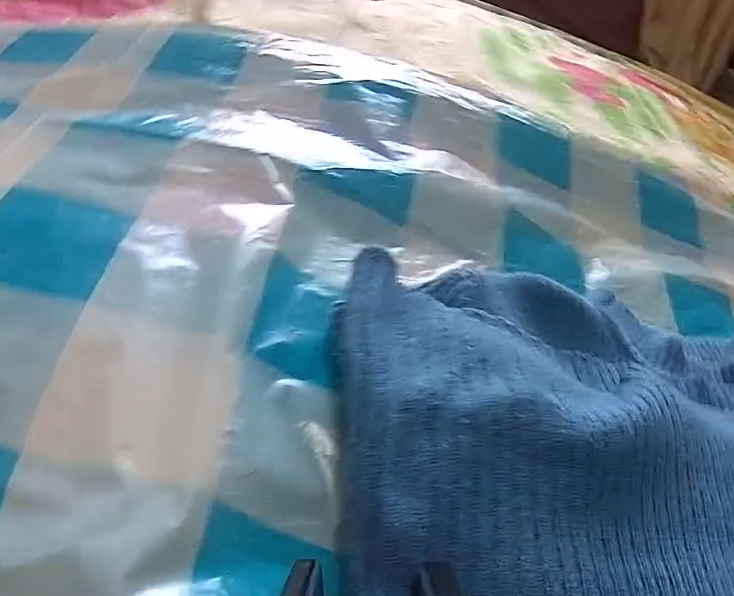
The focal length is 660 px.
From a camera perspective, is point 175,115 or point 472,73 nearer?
point 175,115

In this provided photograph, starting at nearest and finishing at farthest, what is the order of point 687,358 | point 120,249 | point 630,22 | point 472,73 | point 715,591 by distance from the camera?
point 715,591, point 120,249, point 687,358, point 472,73, point 630,22

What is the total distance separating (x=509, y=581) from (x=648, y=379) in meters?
0.11

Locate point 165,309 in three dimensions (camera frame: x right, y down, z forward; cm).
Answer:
(-6.5, 0.2, 20.4)

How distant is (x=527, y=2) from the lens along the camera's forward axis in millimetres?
1779

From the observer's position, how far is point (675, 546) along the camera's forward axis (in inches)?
6.86

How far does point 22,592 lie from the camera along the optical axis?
125 millimetres

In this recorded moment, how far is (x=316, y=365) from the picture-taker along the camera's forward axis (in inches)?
8.33

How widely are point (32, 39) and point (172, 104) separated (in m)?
0.15

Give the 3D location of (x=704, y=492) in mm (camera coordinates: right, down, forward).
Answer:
(116, 61, 195)

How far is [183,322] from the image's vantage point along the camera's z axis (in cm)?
20.3

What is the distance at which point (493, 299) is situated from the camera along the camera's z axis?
263 mm

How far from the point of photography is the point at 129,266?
0.21 metres

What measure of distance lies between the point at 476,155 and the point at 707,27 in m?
1.76

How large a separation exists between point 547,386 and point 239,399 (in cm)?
9.6

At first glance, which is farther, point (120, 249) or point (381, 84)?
point (381, 84)

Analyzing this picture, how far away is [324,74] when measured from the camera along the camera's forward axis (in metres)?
0.40

